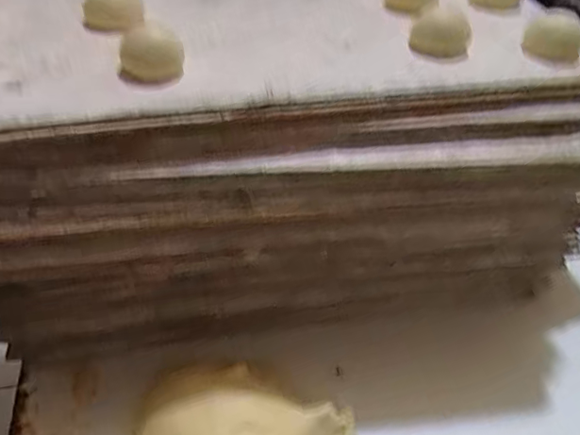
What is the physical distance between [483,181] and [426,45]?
0.423ft

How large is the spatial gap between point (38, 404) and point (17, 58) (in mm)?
323

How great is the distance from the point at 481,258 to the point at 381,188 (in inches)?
7.53

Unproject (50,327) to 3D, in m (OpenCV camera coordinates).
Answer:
(-0.219, 0.101, 0.519)

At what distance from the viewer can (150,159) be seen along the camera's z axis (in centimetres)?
40.2

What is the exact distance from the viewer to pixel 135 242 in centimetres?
42.6

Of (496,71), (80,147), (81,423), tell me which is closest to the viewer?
(80,147)

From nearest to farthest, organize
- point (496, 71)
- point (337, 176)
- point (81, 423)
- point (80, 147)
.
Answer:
1. point (80, 147)
2. point (337, 176)
3. point (496, 71)
4. point (81, 423)

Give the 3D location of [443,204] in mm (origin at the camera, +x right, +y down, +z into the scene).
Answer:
(126, -11, 453)

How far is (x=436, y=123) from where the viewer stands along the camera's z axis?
43.8cm

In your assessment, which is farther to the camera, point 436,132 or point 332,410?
point 332,410

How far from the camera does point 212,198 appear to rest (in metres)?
0.419

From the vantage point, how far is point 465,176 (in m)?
0.441

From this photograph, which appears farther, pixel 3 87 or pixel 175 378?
pixel 175 378

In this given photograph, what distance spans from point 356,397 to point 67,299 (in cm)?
38.5

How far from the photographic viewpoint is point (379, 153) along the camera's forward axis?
43.0 centimetres

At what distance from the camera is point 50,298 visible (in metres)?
0.491

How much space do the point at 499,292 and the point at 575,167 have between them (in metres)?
0.227

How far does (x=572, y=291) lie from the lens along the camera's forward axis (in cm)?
64.8

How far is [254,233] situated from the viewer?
1.436ft

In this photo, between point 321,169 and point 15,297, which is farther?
point 15,297

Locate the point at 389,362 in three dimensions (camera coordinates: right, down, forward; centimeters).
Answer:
(12.1, 17.7, 68.7)

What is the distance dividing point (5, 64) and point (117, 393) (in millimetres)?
325
